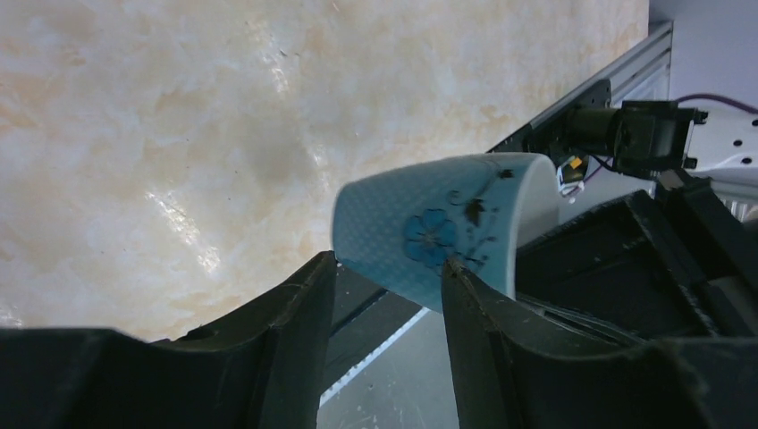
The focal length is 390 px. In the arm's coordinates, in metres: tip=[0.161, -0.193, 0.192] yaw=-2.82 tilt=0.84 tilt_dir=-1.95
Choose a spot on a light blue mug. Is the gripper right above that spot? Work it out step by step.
Light blue mug: pixel (467, 206)
Where the gripper would land: (244, 188)
Gap right in the image: about 0.032 m
Gap up in the image: about 0.021 m, after correcting for the viewing angle (in raw pixels, the point is below the landing spot)
Image right, in the arm's axes = (cos(yaw), sin(yaw)) = (cos(-2.82), sin(-2.82)) = (-0.949, -0.316)
Image up, in the arm's axes = (-sin(yaw), cos(yaw)) = (0.316, -0.949)
Move = gap right * image right + gap up * image up = 0.032 * (-0.949, -0.316) + 0.021 * (0.316, -0.949) = (-0.024, -0.030) m
Goal = tip + move = (0.161, -0.193) + (-0.024, -0.030) = (0.137, -0.223) m
Distance to move = sqrt((-0.024)^2 + (-0.030)^2) = 0.038 m
Lined up (within 0.02 m)? 0.038 >= 0.02, so no
